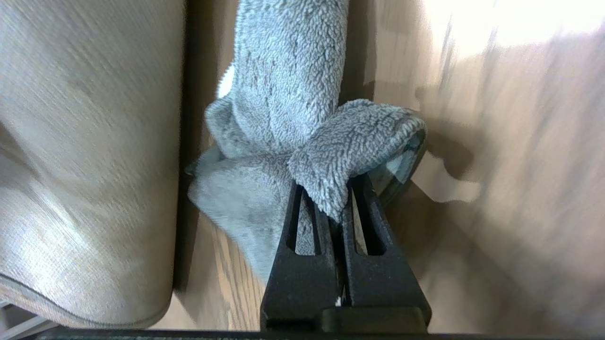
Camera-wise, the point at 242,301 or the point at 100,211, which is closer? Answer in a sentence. Of the point at 242,301 and the point at 100,211, the lower depth value goes to the point at 100,211.
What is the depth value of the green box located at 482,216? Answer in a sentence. There isn't a green box in this view.
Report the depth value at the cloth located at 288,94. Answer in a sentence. The distance from the camera to the cloth located at 288,94 is 0.129 meters.
